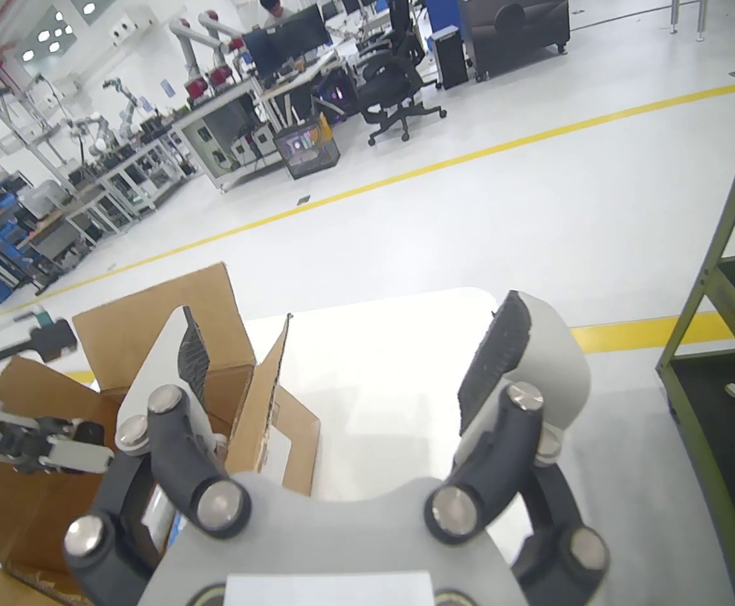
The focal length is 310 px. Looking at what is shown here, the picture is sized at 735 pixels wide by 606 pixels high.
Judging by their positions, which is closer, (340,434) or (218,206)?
(340,434)

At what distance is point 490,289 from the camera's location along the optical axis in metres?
1.284

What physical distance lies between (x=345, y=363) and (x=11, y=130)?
283.91 inches

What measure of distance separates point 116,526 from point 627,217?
1693 millimetres

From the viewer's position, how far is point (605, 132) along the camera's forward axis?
5.592ft

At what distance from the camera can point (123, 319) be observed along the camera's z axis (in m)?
0.375

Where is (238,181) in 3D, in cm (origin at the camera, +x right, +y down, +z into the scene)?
(-160.1, -146.3, 360.0)

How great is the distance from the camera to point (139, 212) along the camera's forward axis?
4.360 meters

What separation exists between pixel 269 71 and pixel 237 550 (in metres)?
3.509

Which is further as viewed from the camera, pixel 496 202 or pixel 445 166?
pixel 445 166

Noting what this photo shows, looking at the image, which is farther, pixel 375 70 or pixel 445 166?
pixel 375 70

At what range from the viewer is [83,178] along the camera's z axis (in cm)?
400.7

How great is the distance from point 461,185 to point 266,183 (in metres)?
2.167

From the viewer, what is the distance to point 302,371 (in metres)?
0.528

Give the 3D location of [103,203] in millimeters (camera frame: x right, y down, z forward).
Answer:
(-3945, -1466, 4126)

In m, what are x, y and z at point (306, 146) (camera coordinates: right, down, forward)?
(-0.578, -1.411, 2.722)

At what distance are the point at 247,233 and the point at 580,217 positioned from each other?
7.508 feet

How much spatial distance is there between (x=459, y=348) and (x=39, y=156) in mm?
6964

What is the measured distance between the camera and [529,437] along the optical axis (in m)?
0.073

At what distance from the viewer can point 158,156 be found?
424.9 cm

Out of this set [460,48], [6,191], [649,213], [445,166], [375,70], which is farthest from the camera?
[6,191]

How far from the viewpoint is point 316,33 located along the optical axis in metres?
2.718

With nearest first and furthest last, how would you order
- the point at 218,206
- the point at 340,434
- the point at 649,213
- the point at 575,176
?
the point at 340,434 → the point at 649,213 → the point at 575,176 → the point at 218,206
